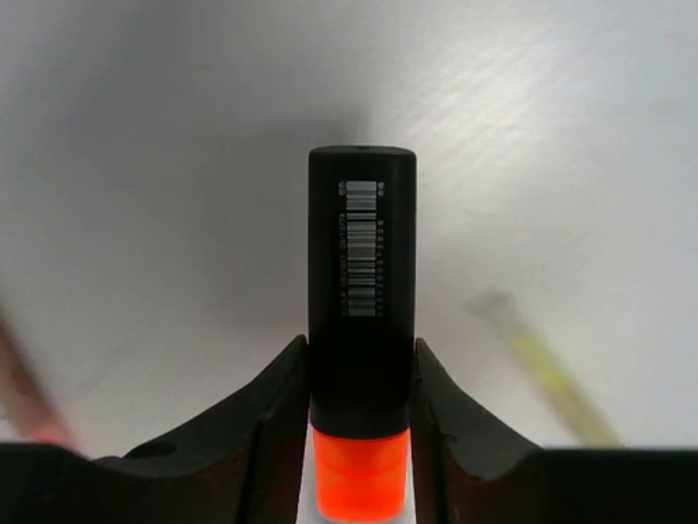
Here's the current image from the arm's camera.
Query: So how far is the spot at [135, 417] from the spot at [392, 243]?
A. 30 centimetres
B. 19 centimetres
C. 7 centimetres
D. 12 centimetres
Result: D
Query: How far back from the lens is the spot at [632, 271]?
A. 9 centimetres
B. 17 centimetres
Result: B
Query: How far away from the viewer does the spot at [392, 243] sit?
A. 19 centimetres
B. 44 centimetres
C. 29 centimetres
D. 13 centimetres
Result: D
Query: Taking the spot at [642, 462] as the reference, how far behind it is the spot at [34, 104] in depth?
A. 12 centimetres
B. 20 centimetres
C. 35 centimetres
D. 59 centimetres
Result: A
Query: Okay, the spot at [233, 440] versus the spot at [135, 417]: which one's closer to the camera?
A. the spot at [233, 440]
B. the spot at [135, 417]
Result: A
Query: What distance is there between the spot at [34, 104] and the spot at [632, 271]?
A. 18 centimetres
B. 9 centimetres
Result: A
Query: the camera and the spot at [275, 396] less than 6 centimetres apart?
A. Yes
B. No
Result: B
